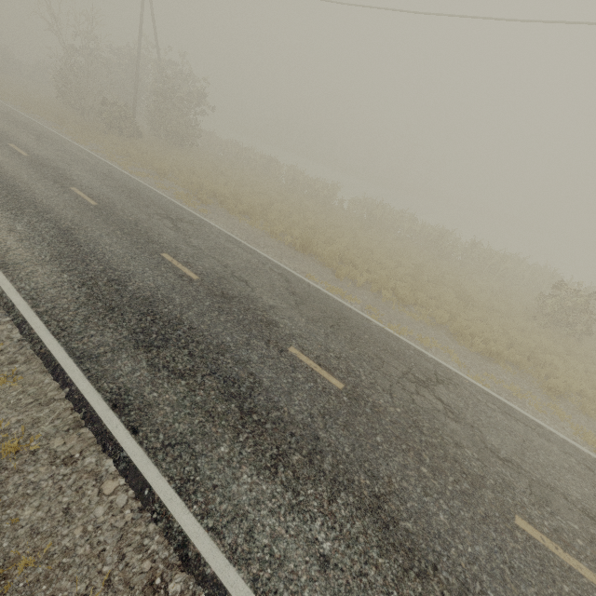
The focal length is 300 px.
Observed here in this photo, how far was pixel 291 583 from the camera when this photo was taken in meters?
3.52

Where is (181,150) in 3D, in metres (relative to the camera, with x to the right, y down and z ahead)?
(-9.93, -12.54, 25.31)

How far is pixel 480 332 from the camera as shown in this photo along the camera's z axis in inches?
438

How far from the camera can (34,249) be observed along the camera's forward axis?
7.57m

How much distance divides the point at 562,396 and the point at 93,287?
1358 cm

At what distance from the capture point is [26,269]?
686 cm

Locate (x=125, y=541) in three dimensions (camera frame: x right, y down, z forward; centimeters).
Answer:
(-205, 289, 354)

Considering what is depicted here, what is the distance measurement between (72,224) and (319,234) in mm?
10360

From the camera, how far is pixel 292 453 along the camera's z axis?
15.8 ft

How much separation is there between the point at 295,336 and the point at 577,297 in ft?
45.3

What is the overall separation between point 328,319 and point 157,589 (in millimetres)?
6435

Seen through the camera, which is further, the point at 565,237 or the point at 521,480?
the point at 565,237

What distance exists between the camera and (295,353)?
22.6ft

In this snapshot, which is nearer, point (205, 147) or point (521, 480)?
point (521, 480)

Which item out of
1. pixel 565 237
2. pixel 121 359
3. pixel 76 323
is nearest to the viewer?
pixel 121 359

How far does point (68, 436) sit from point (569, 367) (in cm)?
1471

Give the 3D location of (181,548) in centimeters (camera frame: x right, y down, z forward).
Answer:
(-141, 301, 358)

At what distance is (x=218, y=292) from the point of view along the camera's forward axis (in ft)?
26.7

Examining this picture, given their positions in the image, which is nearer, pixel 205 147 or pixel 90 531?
pixel 90 531

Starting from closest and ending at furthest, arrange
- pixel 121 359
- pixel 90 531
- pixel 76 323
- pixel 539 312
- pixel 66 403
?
pixel 90 531
pixel 66 403
pixel 121 359
pixel 76 323
pixel 539 312

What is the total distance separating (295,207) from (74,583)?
729 inches

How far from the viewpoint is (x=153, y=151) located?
21406 millimetres
